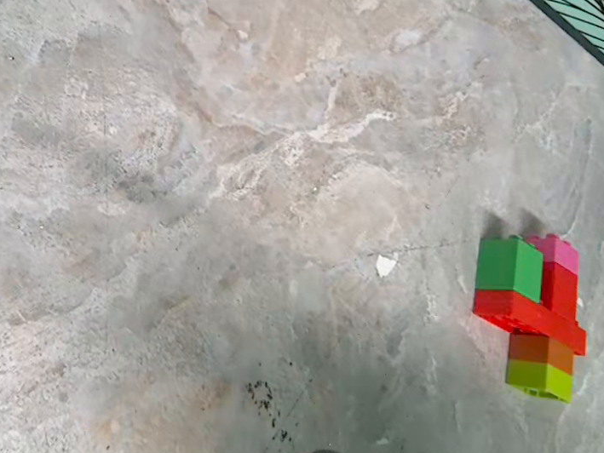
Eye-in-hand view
Query: So how far away from us is the point at 528,297 in this picture? No need to be exact.
Result: 51 cm or so.
Query: Estimate depth: the point at 229,27. No need to be exact.
Result: 39 cm from the camera.
Query: Please determine how far apart the point at 564,114 and the point at 344,1 are. No need to be exact.
Result: Roughly 29 cm in a straight line.
